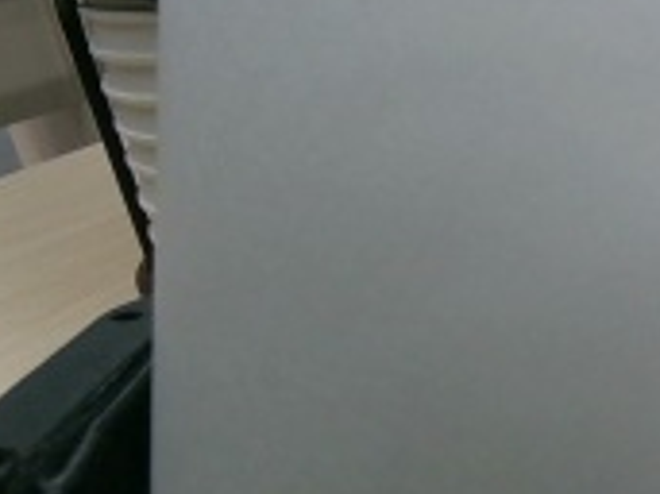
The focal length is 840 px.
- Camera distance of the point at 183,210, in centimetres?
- Around 6.9 cm.
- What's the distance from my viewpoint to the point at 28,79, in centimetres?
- About 170.1 cm from the camera.
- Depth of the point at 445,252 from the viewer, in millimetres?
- I'd say 53 mm.
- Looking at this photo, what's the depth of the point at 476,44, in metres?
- Somewhere near 0.053 m.
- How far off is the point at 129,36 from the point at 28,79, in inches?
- Estimated: 59.4 in.
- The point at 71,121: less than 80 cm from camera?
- No.
